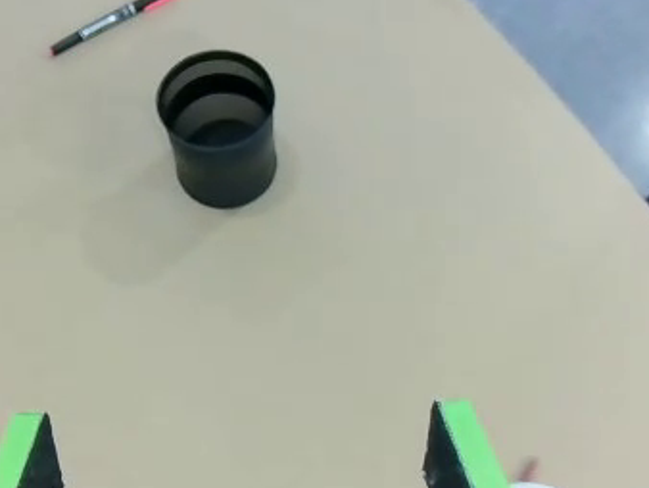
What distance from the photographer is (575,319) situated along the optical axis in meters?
0.53

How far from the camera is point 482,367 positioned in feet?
1.68

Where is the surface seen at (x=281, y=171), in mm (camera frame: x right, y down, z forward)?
(-34, -58, 560)

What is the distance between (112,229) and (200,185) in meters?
0.08

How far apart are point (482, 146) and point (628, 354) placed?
21.0 centimetres

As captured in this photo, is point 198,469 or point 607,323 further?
point 607,323

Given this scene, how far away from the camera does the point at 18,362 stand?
0.49m

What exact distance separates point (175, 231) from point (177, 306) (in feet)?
0.20

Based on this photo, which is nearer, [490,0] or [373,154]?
[373,154]

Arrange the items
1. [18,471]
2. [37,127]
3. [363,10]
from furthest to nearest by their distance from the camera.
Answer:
[363,10], [37,127], [18,471]

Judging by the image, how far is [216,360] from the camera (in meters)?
0.50

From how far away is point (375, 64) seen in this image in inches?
23.71

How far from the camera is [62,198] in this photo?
1.772 ft

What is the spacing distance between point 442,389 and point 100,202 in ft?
1.00

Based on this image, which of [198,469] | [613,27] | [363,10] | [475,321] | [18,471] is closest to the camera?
[18,471]

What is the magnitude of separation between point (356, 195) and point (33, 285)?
266 mm

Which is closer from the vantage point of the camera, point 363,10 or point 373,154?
point 373,154

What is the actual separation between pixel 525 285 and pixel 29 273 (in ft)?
1.28

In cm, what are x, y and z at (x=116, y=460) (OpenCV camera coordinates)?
(-14.7, 15.7, 47.0)

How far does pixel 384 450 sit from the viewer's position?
48.5 centimetres

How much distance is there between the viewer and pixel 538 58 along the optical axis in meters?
1.77

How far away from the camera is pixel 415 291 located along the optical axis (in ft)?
1.74

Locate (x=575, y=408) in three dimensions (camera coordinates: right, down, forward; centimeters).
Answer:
(19.4, 12.4, 50.2)
